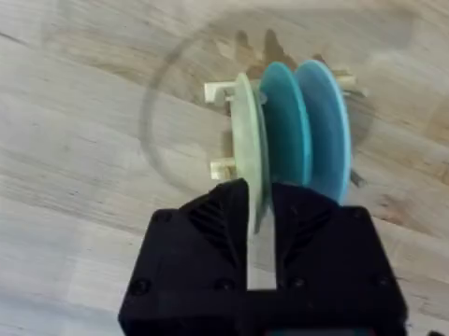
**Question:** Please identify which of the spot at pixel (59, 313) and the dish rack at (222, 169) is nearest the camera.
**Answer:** I'd say the dish rack at (222, 169).

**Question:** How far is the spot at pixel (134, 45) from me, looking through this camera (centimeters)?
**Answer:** The spot at pixel (134, 45) sits about 28.1 cm away.

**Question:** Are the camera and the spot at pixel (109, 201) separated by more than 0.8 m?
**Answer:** No.

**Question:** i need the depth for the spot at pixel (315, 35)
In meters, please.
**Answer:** 0.278 m from the camera.

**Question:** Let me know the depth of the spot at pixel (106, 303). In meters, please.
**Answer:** Somewhere near 0.358 m.

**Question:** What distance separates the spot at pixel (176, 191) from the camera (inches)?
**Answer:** About 12.6 in.

